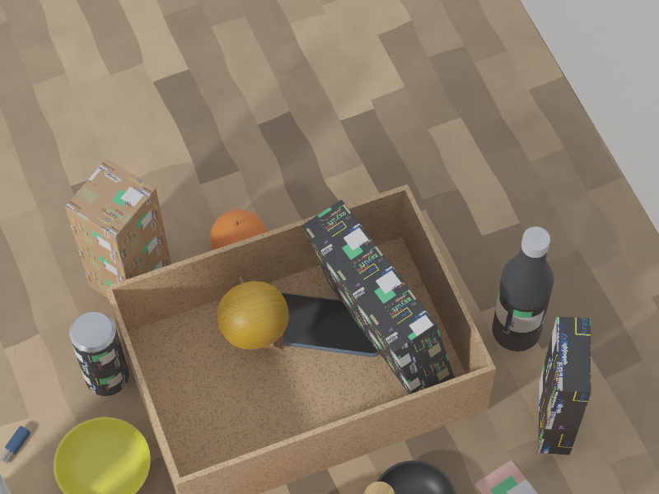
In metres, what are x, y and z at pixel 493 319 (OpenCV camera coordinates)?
(0.201, 0.090, 1.971)

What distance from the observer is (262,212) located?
6.711ft

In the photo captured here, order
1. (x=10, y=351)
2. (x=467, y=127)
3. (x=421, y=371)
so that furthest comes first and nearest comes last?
(x=467, y=127) → (x=10, y=351) → (x=421, y=371)

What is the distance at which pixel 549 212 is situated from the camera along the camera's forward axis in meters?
2.042

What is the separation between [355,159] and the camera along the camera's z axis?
81.99 inches

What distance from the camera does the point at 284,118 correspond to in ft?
6.933

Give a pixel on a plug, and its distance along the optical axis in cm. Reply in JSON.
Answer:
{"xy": [14, 444], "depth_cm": 188.3}

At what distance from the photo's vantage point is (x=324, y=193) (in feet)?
6.754

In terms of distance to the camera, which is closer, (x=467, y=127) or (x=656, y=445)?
(x=656, y=445)

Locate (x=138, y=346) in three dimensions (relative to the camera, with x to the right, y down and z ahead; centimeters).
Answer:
(-23.2, 12.1, 195.4)

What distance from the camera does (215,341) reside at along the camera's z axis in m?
1.957

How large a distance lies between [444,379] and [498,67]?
48.6 cm

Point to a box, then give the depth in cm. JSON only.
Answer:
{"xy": [564, 385], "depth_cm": 172.8}

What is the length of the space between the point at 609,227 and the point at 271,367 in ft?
1.534

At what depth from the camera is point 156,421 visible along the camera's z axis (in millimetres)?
1781

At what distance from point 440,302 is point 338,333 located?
13.0 cm

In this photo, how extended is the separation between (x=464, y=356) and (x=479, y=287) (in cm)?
11.6

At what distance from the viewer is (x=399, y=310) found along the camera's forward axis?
1778 mm

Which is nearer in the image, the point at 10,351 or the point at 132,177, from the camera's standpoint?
the point at 132,177
